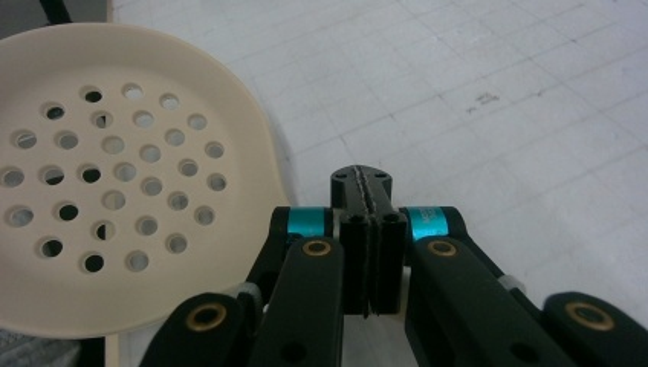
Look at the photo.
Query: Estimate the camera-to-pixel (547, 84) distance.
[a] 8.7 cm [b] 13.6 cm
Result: b
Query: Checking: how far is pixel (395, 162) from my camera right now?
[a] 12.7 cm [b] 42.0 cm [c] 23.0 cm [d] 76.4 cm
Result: a
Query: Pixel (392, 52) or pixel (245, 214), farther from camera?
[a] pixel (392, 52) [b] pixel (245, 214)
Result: a
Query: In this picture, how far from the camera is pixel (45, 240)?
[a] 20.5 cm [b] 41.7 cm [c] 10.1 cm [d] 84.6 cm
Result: c
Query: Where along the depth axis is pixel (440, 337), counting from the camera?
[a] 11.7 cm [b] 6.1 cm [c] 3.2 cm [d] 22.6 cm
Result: b
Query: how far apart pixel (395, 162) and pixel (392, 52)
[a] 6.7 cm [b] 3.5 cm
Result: a
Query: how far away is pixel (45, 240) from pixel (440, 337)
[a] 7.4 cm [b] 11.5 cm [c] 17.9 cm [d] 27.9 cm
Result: b
